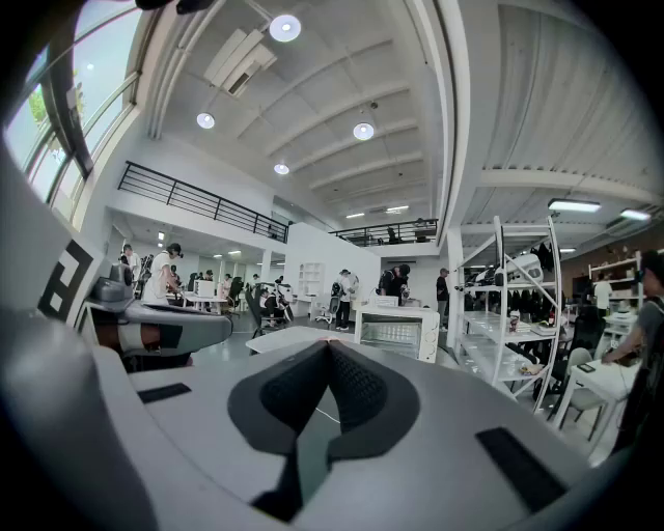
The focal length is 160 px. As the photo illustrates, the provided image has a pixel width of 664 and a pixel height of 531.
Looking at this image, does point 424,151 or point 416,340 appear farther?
point 424,151

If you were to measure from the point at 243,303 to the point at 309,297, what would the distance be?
7.847ft

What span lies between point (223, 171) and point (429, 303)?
870.3cm

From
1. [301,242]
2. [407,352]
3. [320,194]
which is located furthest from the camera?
[320,194]

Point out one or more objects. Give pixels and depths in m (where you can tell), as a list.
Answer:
- metal shelf rack (519, 311)
- white toaster oven (395, 330): 0.918 m
- grey table (279, 339): 0.954 m

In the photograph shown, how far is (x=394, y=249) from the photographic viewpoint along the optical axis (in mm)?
5336

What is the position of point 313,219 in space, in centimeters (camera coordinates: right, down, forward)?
(-86.6, -227.7, 786.9)

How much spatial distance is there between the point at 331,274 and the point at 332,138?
4670mm

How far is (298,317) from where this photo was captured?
4.880m

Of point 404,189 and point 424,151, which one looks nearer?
point 424,151

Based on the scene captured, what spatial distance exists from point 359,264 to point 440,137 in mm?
4352

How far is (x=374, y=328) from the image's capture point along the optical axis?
0.987m

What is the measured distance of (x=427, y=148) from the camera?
3768 millimetres

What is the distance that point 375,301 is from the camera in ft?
7.486

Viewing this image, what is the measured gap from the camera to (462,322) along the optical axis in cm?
238.3

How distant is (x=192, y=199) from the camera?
3.578m

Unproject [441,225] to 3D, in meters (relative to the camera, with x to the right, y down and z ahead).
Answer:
(2.576, -0.885, 3.161)

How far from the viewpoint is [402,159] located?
483.5 centimetres
